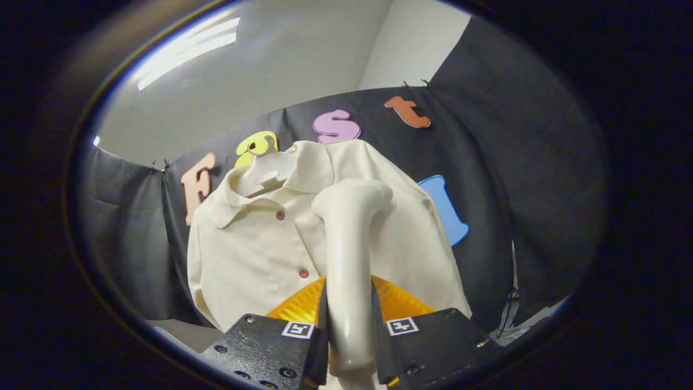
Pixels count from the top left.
Depth reading at the cream button-up shirt at [254, 254] in m?
=> 0.210
Depth reading at the spot at pixel [356, 93] in m?
=> 0.846
Depth reading at the spot at pixel [412, 262] in m?
=> 0.217
Depth reading at the spot at pixel [341, 72] in m?
=> 1.663
Depth reading at the spot at pixel [470, 152] in m?
=> 0.658
Depth reading at the spot at pixel [215, 114] in m?
=> 1.369
For this photo, is the spot at pixel [411, 270] or the spot at pixel [292, 102] closer to the camera?
=> spot at pixel [411, 270]
How far does the spot at pixel [341, 72] sit from the cream button-up shirt at [254, 254] in m?
=> 2.440
